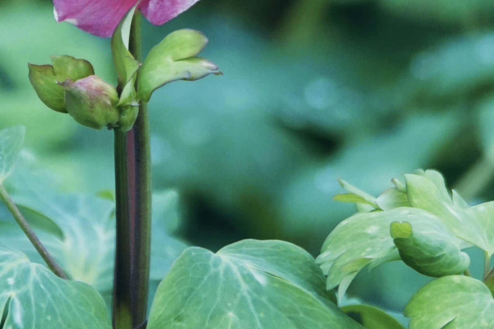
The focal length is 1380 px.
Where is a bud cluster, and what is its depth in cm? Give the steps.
Pixel: (131, 76)
Edges: (41, 99), (208, 60)
Apparent span = √((208 − 41)² + (99 − 60)²) = 171 px
Actual span ≈ 2.7 cm
Depth = focal length × actual span ÷ apparent span = 1380 × 2.7 ÷ 171 = 21.8 cm
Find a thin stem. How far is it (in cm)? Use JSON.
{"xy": [25, 226], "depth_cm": 22.4}
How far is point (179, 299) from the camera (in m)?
0.21
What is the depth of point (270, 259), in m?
0.22
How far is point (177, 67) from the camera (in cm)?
21.3
